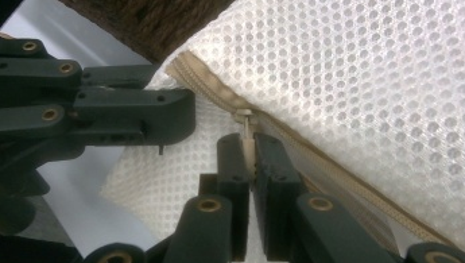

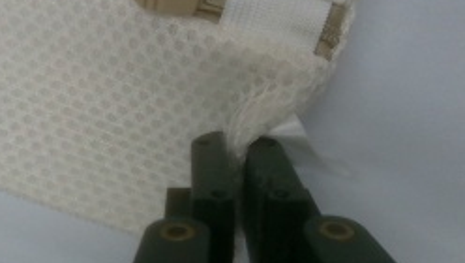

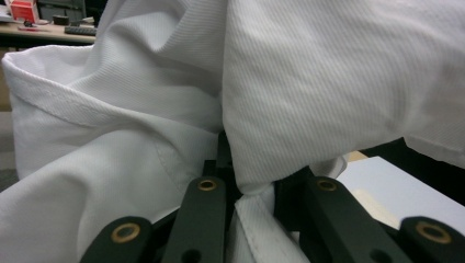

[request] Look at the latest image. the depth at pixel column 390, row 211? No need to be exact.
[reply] roughly 50 centimeters
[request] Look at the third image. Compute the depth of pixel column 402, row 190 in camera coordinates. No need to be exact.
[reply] roughly 58 centimeters
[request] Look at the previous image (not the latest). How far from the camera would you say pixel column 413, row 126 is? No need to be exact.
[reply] roughly 12 centimeters
